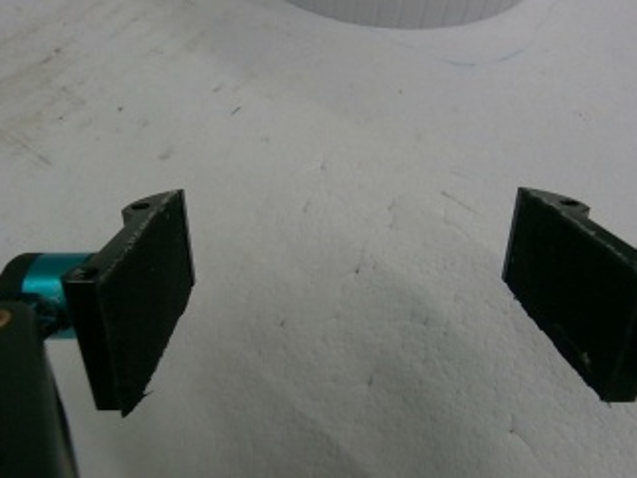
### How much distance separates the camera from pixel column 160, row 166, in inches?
around 5.9 in

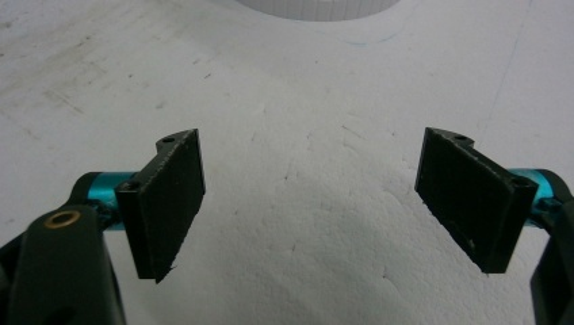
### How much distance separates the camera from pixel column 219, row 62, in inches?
around 7.0 in

